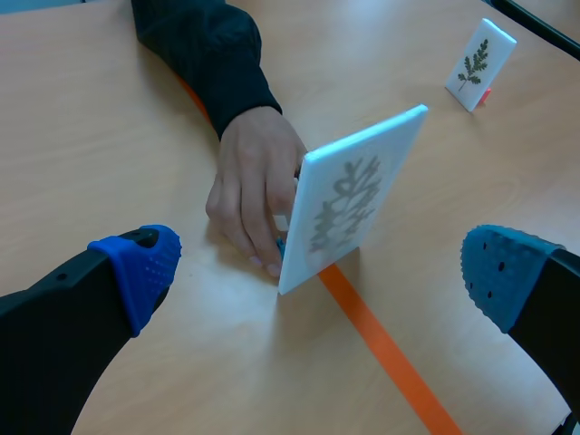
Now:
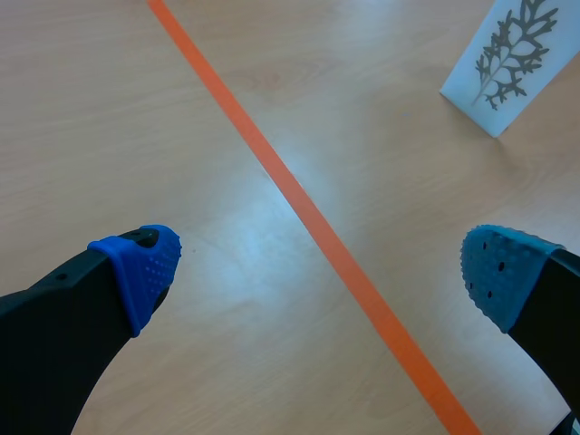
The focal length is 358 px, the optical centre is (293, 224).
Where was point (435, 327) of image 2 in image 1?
[427, 343]
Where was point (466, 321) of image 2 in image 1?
[457, 336]
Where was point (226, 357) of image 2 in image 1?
[224, 379]
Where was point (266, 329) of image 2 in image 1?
[262, 350]
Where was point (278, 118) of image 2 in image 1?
hidden
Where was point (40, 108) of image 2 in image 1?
[43, 142]
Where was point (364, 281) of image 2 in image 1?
[357, 300]
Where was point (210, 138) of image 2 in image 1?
[206, 164]
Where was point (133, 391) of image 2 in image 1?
[135, 414]
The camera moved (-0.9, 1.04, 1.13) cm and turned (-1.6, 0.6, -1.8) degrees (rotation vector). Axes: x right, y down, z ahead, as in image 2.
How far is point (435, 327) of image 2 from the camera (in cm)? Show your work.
Match in image 1: (427, 343)
Lens distortion: small
Without the rotation = (427, 343) rotated by (1.6, -0.6, 1.8) degrees = (418, 336)
Disparity in x = 418 - 435 = -17 px
Pixels from centre = 418 - 293 = 125 px
Depth = (focal length · move right - pixels from centre · move ahead) / disparity = (358 · (-0.9) - 125 · 1.13) / (-17) = (-322.2 - 141.25) / (-17) = -463.45 / (-17) = 27.3 cm
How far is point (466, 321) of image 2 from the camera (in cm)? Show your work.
Match in image 1: (457, 336)
Lens distortion: small
Without the rotation = (457, 336) rotated by (1.6, -0.6, 1.8) degrees = (448, 330)
Disparity in x = 448 - 466 = -18 px
Pixels from centre = 448 - 293 = 155 px
Depth = (focal length · move right - pixels from centre · move ahead) / disparity = (358 · (-0.9) - 155 · 1.13) / (-18) = (-322.2 - 175.15) / (-18) = -497.35 / (-18) = 27.6 cm
